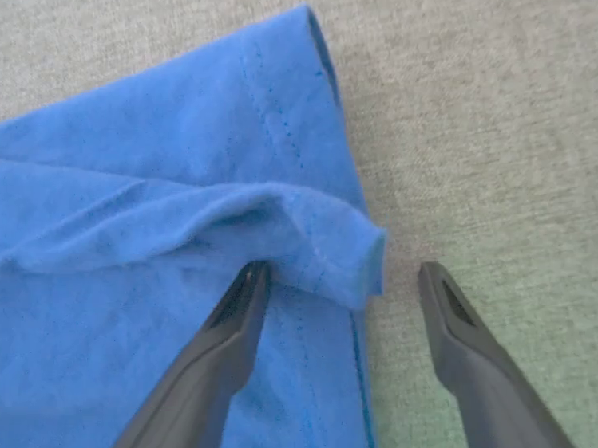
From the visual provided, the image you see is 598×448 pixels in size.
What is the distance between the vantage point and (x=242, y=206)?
9.7 cm

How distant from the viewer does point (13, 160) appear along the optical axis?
0.125m

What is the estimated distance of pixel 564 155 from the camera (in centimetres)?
9.2

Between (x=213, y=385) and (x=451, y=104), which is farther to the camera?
(x=451, y=104)

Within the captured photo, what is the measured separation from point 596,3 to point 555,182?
5.1 cm

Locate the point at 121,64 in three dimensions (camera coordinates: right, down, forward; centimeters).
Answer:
(-5.7, -5.1, 13.2)

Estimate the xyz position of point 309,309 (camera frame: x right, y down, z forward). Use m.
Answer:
(0.003, 0.022, 0.101)

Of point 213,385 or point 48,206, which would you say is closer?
point 213,385

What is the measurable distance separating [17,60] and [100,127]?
0.061 meters

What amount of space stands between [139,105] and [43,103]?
50 mm

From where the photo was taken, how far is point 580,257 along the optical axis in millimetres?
90

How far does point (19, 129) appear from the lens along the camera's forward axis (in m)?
0.127

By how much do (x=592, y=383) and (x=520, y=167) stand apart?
0.056 meters

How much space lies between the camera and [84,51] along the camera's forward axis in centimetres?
13.8

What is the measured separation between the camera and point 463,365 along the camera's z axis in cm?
7.3

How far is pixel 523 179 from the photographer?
9.4cm

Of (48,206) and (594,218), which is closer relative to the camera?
(594,218)

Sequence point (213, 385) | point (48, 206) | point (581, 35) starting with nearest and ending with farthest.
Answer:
point (213, 385) < point (581, 35) < point (48, 206)

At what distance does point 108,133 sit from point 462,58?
10.0cm

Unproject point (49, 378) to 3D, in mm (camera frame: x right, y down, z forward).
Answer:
(-69, 43, 116)

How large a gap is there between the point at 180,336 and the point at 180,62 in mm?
72

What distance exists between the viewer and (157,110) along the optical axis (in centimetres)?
11.0

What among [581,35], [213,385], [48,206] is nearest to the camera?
[213,385]
